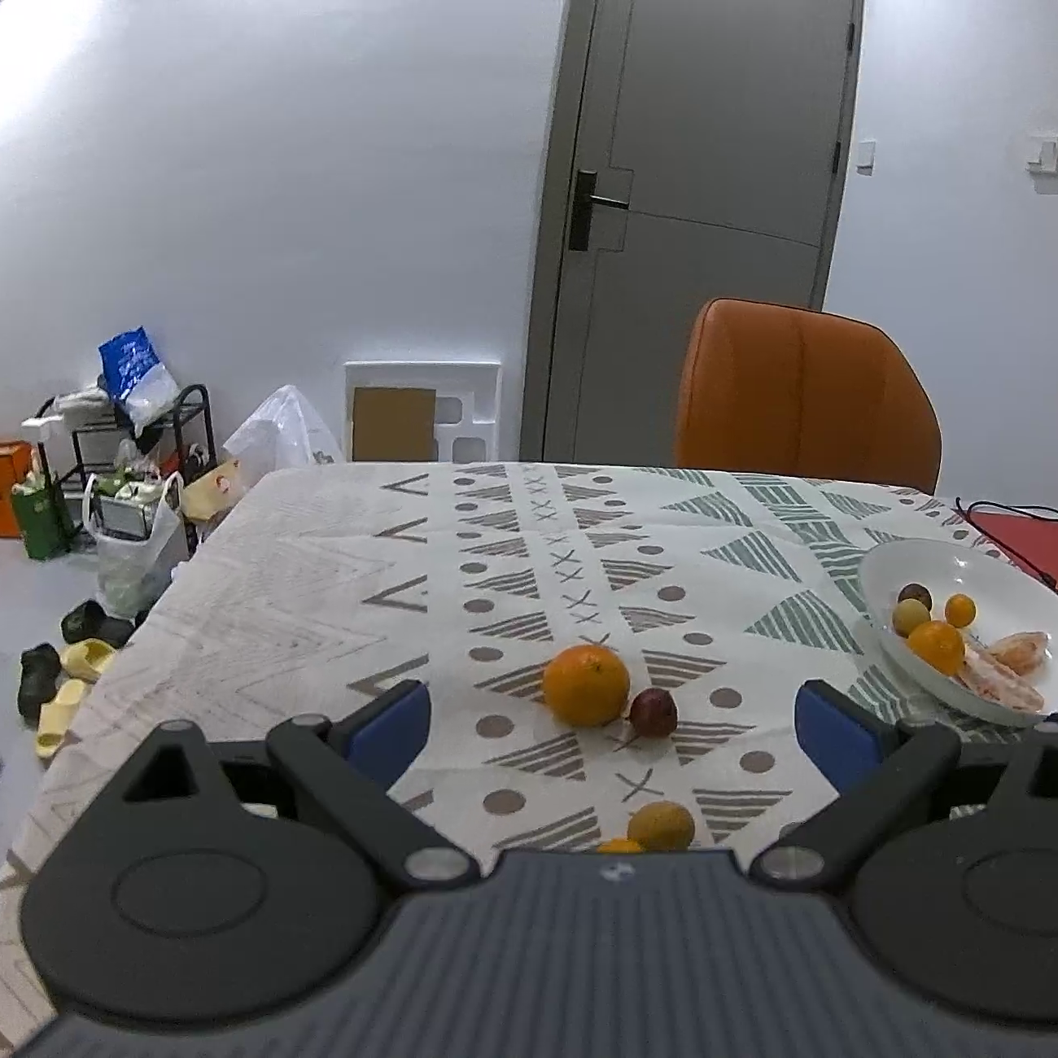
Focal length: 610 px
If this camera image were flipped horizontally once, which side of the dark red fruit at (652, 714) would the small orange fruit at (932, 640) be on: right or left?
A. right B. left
B
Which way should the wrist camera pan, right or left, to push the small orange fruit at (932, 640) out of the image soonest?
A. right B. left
B
